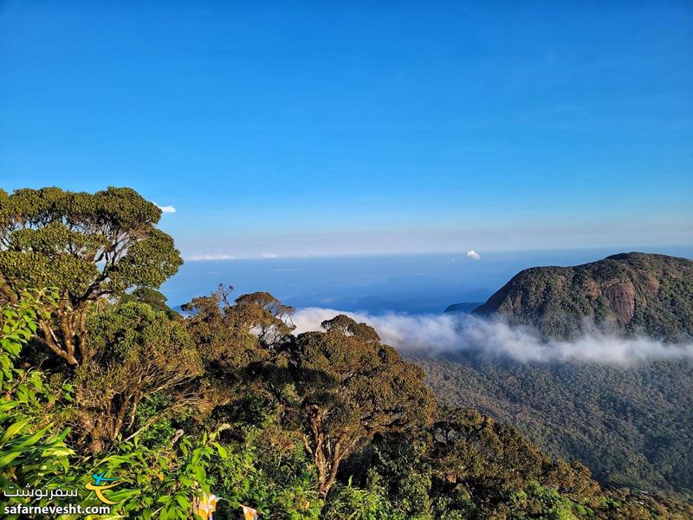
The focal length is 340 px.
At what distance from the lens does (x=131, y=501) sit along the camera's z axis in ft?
5.94

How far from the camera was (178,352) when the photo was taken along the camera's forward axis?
28.7 feet

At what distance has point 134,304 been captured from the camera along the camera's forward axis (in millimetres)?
8906

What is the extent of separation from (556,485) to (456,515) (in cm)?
903

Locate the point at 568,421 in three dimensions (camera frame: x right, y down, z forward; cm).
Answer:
(4594, 3340, 7031)

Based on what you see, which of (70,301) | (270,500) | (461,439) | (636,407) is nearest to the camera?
(270,500)

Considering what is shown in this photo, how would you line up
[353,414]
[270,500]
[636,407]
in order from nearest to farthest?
[270,500] < [353,414] < [636,407]

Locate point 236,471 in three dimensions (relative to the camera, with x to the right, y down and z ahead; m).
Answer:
(-1.44, 2.75, 4.43)

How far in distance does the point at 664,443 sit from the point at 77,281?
9174 cm

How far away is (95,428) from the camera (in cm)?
729

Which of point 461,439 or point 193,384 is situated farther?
point 461,439

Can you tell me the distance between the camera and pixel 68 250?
671 centimetres

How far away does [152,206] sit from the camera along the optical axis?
8.05 meters

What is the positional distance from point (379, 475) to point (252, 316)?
31.7ft

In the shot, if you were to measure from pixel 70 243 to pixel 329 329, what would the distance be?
894 cm

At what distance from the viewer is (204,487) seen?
78.8 inches

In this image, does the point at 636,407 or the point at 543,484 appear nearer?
the point at 543,484

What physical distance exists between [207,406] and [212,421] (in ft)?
5.25

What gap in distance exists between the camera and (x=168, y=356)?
27.9 feet

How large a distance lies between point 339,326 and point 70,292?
364 inches

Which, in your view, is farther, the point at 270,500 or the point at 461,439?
the point at 461,439

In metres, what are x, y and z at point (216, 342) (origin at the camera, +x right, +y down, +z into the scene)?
(-4.73, 3.00, 12.35)

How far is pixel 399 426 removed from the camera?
43.7ft
